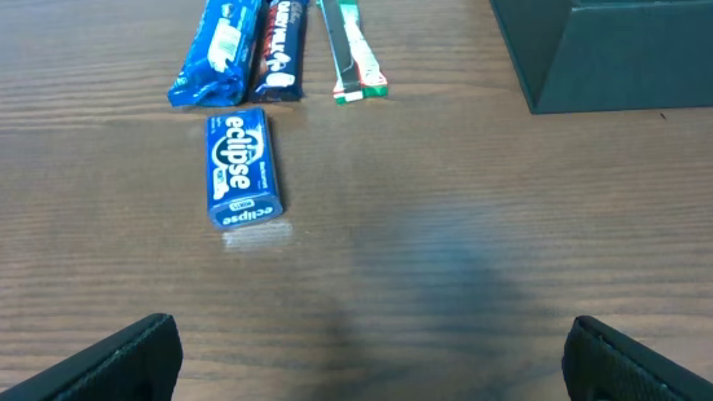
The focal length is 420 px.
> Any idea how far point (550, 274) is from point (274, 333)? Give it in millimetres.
Roughly 146 millimeters in a straight line.
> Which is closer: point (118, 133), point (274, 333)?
Point (274, 333) is nearer the lens.
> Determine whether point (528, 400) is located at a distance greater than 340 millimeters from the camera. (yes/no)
no
